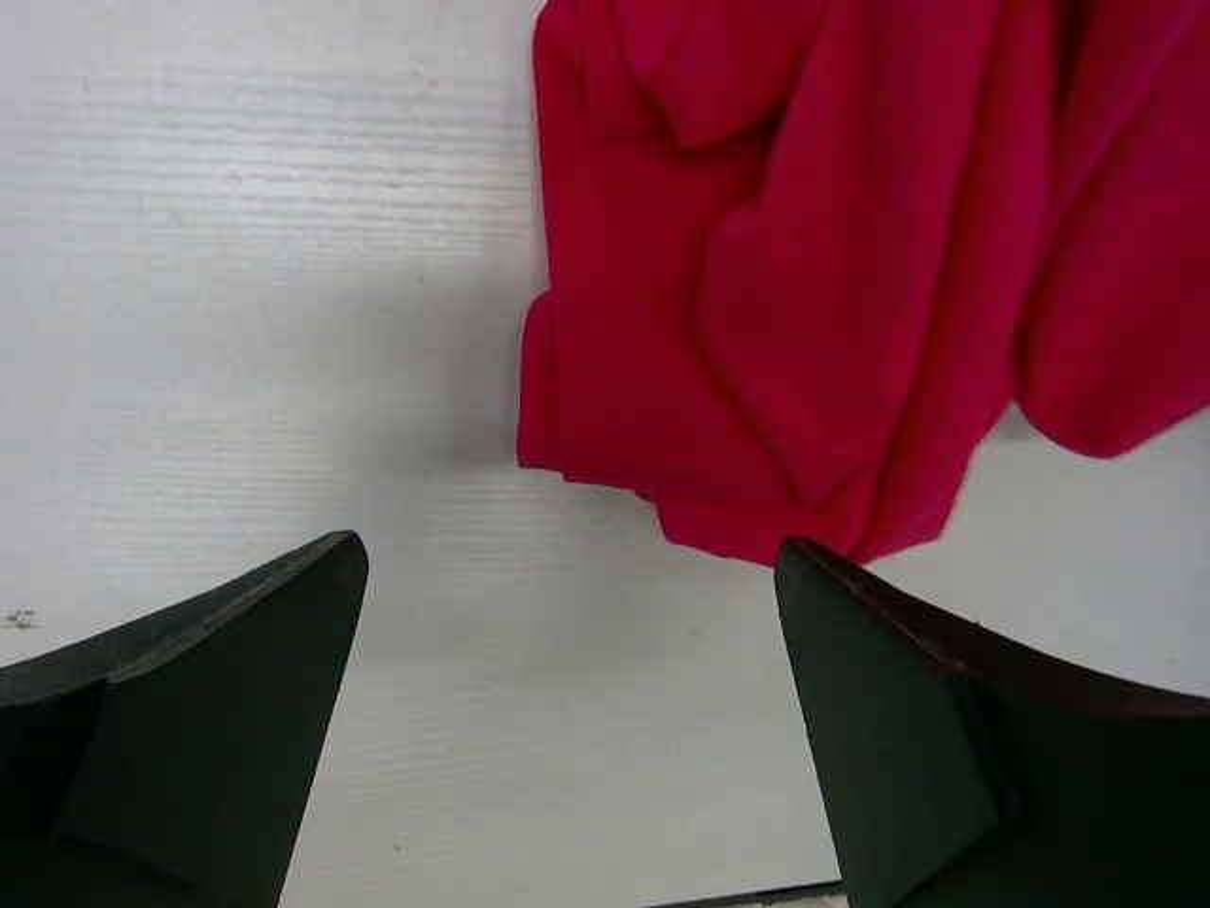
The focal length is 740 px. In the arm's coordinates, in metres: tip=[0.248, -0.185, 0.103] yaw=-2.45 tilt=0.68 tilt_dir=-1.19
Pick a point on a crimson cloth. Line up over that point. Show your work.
Crimson cloth: pixel (742, 231)
Where the gripper would land: (517, 461)
Offset right in the picture ≈ 0.058 m
Offset up in the picture ≈ 0.066 m
Picture right, in the arm's axes = (cos(yaw), sin(yaw)) = (cos(-2.45), sin(-2.45)) = (-0.770, -0.638)
Picture up, in the arm's axes = (-sin(yaw), cos(yaw)) = (0.638, -0.770)
Move = offset right · picture right + offset up · picture up = 0.058 · (-0.770, -0.638) + 0.066 · (0.638, -0.770) = (-0.003, -0.088) m
Goal = tip + move = (0.248, -0.185) + (-0.003, -0.088) = (0.245, -0.273) m
Length of the move = √((-0.003)² + (-0.088)²) = 0.088 m
Lined up before the move (within 0.02 m)? 0.088 ≥ 0.02, so no
